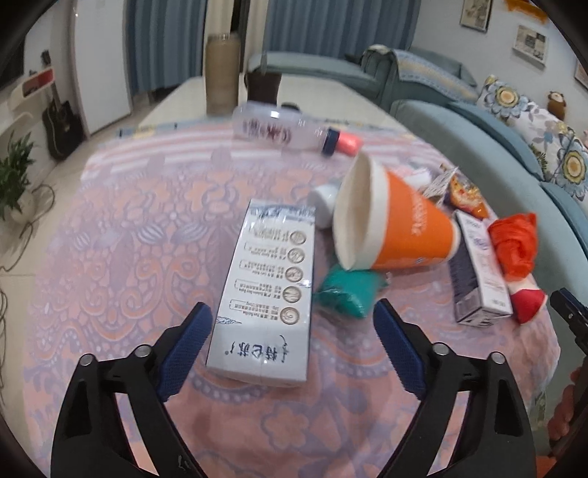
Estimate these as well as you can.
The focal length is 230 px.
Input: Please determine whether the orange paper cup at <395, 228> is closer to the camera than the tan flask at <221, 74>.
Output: Yes
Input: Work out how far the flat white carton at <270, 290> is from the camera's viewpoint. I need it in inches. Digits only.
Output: 5.3
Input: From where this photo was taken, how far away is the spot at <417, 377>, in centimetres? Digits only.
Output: 6.1
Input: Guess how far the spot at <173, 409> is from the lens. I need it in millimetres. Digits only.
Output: 103
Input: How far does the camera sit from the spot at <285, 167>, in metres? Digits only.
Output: 0.282
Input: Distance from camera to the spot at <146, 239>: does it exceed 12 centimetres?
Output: Yes
